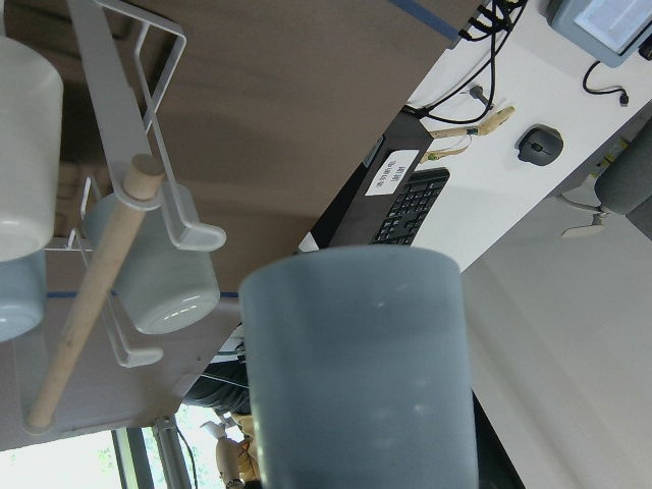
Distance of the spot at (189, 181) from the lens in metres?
roughly 0.440 meters
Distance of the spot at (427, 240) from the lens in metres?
roughly 0.982 meters
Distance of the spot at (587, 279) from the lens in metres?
roughly 2.177 meters
